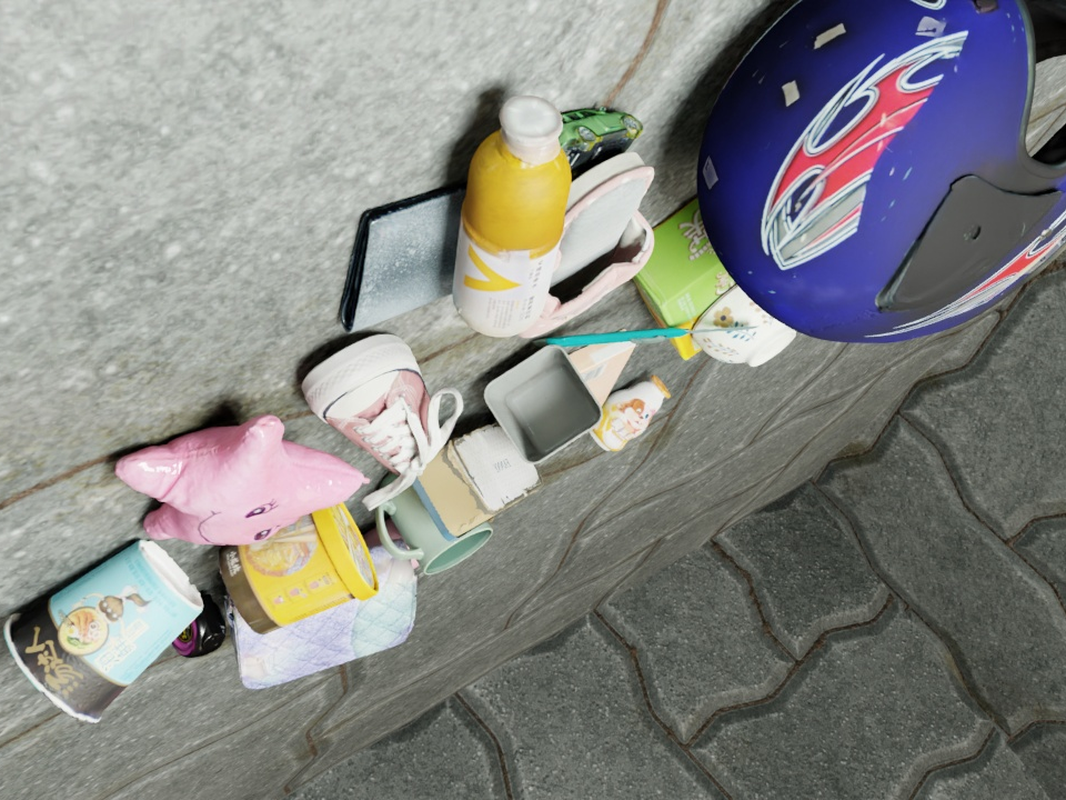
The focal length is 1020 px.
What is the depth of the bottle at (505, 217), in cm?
66.8
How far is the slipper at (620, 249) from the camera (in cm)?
80.3
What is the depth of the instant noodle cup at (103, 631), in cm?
83.0
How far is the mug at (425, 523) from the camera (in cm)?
105.7
